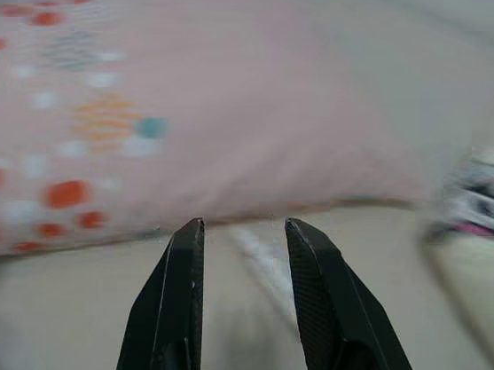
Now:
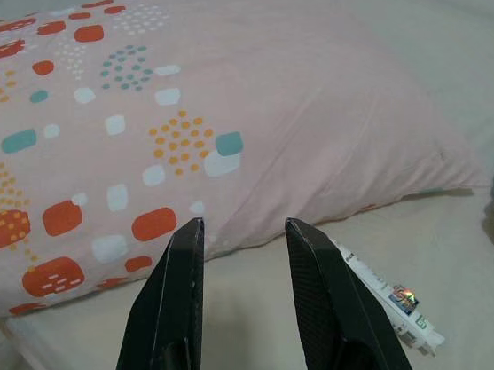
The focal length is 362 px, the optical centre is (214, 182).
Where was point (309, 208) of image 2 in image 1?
[225, 199]
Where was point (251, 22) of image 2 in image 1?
[203, 20]
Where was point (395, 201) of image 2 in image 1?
[328, 206]
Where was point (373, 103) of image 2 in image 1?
[306, 104]
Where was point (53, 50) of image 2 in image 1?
[8, 30]
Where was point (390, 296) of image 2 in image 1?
hidden
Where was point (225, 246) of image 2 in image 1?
[140, 226]
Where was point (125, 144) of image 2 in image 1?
[51, 118]
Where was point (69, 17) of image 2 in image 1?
[35, 4]
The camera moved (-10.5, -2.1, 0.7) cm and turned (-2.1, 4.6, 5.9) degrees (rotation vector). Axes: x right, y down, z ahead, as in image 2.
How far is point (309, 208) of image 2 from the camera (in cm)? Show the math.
In image 1: (225, 199)
Lens distortion: small
Without the rotation = (225, 199) rotated by (2.1, -4.6, -5.9) degrees = (197, 186)
Parallax in x = 197 - 309 = -112 px
Pixels from centre = 197 - 214 = -17 px
Depth = (focal length * move right - pixels from centre * move ahead) / parallax = (362 * (-10.5) - (-17) * 0.7) / (-112) = (-3801 - (-11.9)) / (-112) = -3789.1 / (-112) = 33.8 cm
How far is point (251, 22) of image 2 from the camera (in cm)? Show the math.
In image 1: (203, 20)
Lens distortion: small
Without the rotation = (203, 20) rotated by (2.1, -4.6, -5.9) degrees = (156, 6)
Parallax in x = 156 - 251 = -95 px
Pixels from centre = 156 - 214 = -58 px
Depth = (focal length * move right - pixels from centre * move ahead) / parallax = (362 * (-10.5) - (-58) * 0.7) / (-95) = (-3801 - (-40.6)) / (-95) = -3760.4 / (-95) = 39.6 cm
